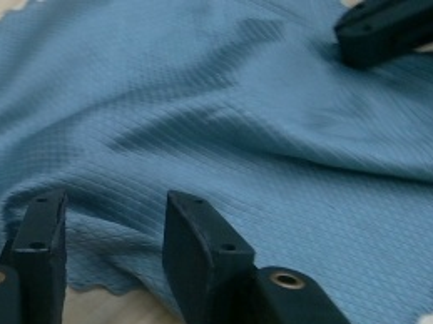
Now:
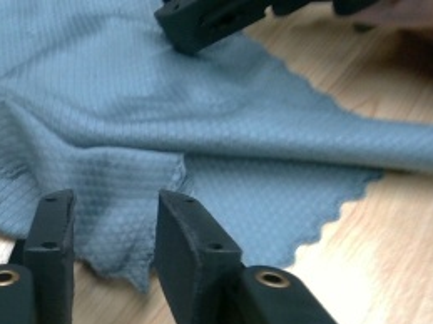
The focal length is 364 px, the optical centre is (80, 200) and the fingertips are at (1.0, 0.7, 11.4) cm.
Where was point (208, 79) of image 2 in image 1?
[385, 94]
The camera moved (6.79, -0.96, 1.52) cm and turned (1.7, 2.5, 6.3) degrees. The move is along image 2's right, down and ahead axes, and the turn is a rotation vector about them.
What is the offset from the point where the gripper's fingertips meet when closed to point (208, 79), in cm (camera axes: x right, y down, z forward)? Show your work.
Same point in image 1: (385, 94)
Lens distortion: small
Without the rotation = (385, 94) rotated by (-1.7, -2.5, -6.3) degrees = (344, 78)
Disparity in x = 344 − 208 = 136 px
Pixels from centre = 344 − 80 = 264 px
Depth = (focal length × move right − pixels from centre × move ahead) / disparity = (364 × 6.79 − 264 × 1.52) / 136 = (2471.56 − 401.28) / 136 = 2070.28 / 136 = 15.2 cm
Right of the camera = (x − centre x) × depth / focal length = (208 − 80) × 15.2 / 364 = 5.3 cm
Down from the camera = (y − centre y) × depth / focal length = (79 − 200) × 15.2 / 364 = -5.1 cm
Offset = (right, down, depth) − fingertips = (5.3, -5.1, 15.2) − (1.0, 0.7, 11.4) = (4.3, -5.8, 3.8) cm
Is that point where the fingertips would close? no
